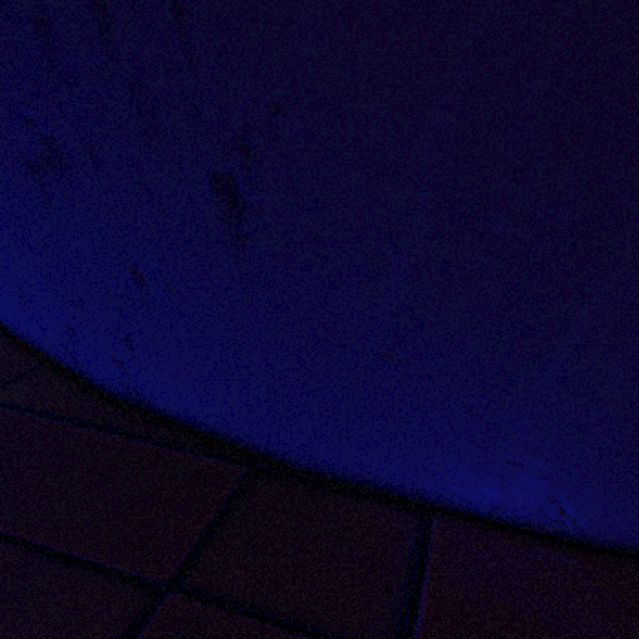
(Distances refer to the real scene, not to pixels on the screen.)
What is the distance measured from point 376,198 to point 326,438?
59 cm

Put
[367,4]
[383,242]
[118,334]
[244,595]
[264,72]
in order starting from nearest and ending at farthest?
[367,4] < [264,72] < [383,242] < [244,595] < [118,334]

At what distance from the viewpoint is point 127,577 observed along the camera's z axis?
1065 mm

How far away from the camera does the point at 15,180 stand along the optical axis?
1.30 metres

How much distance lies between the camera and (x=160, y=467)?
4.64 ft

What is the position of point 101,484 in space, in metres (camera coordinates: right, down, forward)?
(-0.52, 0.39, 1.33)

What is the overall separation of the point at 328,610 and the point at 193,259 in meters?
0.71

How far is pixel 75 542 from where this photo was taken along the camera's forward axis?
1136 millimetres

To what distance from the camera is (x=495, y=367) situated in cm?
105

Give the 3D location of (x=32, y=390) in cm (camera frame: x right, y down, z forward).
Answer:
(-90, 22, 173)

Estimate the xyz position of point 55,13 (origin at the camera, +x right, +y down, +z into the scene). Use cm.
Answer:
(-46, -52, 100)

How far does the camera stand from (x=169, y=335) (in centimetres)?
133

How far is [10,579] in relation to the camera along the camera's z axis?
1028mm

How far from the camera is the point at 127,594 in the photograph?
103 centimetres

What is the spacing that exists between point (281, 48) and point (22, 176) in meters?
0.75

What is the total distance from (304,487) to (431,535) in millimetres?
308

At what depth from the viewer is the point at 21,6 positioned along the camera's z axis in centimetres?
103

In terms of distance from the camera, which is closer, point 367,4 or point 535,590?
point 367,4

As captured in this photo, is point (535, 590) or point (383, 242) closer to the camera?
point (383, 242)

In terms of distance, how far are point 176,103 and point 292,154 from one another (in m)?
0.22

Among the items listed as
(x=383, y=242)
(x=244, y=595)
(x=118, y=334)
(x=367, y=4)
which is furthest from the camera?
(x=118, y=334)

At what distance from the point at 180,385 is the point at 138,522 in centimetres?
36

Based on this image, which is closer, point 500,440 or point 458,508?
point 500,440
